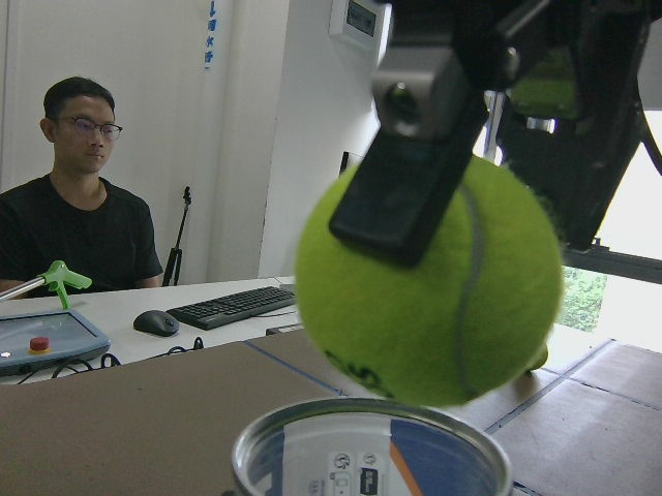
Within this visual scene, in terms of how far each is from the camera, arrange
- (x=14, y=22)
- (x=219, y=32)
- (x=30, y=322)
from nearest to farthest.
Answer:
(x=30, y=322), (x=14, y=22), (x=219, y=32)

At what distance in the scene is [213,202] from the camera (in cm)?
266.6

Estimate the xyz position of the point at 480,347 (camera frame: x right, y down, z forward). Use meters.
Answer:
(0.033, 0.022, 0.108)

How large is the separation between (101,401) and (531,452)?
0.501 metres

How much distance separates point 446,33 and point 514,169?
7.8 cm

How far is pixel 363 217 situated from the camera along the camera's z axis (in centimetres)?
10.3

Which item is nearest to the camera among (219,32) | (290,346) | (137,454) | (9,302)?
(137,454)

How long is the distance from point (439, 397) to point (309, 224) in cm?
5.2

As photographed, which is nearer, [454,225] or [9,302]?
[454,225]

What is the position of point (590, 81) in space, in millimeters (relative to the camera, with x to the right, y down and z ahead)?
(75, -49, 139)

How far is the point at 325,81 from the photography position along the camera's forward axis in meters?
2.605

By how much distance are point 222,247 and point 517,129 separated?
2563 millimetres

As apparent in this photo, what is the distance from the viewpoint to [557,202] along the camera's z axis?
162 millimetres

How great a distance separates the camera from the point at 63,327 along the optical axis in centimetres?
95.7

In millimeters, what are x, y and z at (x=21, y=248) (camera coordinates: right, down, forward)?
(-826, -6, 1277)

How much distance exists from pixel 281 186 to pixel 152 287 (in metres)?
1.199

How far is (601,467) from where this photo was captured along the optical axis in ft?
1.811

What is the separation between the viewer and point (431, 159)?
100mm

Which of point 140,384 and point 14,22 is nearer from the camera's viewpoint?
point 140,384

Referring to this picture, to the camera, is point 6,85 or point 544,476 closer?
point 544,476

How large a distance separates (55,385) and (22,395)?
0.121 feet

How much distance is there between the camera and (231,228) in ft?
8.525

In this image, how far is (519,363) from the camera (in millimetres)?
109
